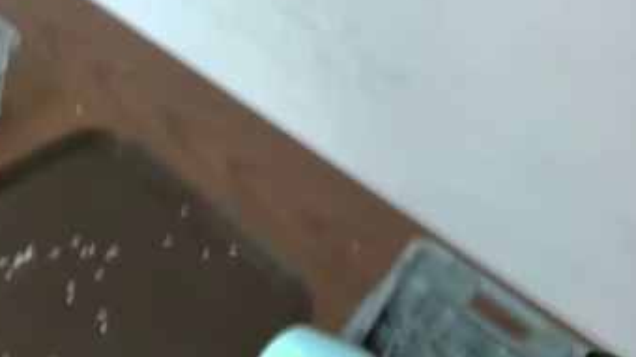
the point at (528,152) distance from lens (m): 0.640
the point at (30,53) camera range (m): 0.678
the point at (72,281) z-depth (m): 0.494
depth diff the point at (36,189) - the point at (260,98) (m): -0.211
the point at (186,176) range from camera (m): 0.639
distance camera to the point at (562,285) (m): 0.694
